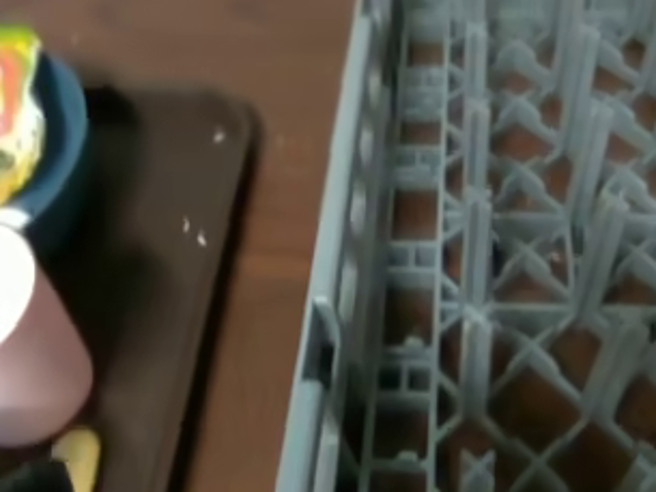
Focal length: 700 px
(1) What distance is point (115, 246) from the camera at? Use centimetres.
Solution: 39.1 centimetres
(2) What distance is point (100, 9) from the camera at? Use centimetres.
Solution: 52.8 centimetres
(3) What distance is point (611, 467) from the camera at? Use centimetres.
Solution: 28.1 centimetres
(4) What distance is point (100, 385) from the camera at? Use centimetres.
Solution: 34.1 centimetres
(5) What distance is point (143, 357) from the camera at? Use centimetres.
Solution: 34.7 centimetres
(6) What distance is point (652, 327) from the camera at? Use centimetres.
Solution: 31.4 centimetres
